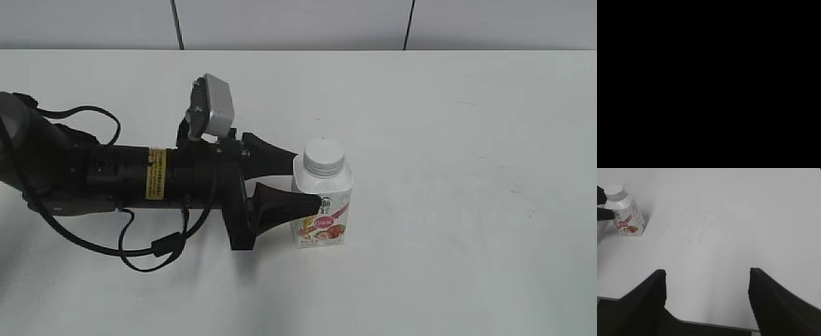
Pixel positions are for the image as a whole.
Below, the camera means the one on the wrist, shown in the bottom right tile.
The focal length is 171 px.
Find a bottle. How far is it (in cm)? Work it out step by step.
Location: (626, 215)
Opposite edges: (609, 186), (638, 236)
Size in the image = sqrt((638 - 609)^2 + (236 - 186)^2) = 58 px
Actual size ≈ 12.8 cm
Depth = focal length * actual size / size in the image = 171 * 12.8 / 58 = 37.7 cm
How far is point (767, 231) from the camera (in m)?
0.441
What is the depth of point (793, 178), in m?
0.573
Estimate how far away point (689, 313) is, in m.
0.327
